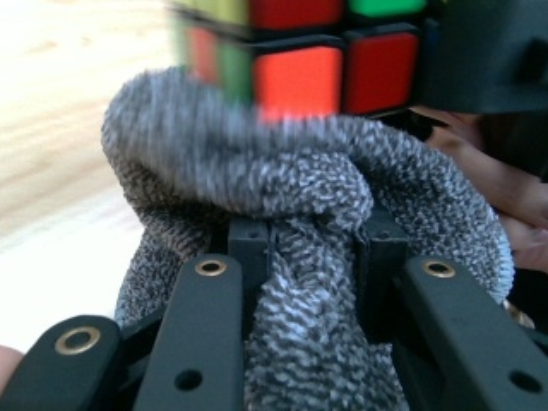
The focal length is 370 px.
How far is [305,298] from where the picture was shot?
0.08 m

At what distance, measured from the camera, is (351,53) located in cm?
9.1

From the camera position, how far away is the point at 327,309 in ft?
0.26

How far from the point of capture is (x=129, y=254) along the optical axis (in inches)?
6.82

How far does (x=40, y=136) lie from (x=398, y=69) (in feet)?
0.61

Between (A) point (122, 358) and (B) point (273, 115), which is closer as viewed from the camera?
(A) point (122, 358)

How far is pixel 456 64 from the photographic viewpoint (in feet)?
0.25

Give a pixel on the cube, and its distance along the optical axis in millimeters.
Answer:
(303, 52), 89 millimeters

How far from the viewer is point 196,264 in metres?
0.07

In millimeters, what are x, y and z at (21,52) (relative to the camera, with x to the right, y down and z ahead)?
(-165, -100, 234)

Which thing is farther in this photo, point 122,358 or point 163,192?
point 163,192

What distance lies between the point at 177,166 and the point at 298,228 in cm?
3.2

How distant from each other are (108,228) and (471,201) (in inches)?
6.08

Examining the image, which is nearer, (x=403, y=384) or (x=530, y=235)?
(x=403, y=384)

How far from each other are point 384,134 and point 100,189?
0.15 m

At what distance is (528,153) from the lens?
0.14 m

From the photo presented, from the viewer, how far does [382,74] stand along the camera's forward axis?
0.10 m

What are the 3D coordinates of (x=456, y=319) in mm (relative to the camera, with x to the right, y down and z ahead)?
(29, 18, 60)
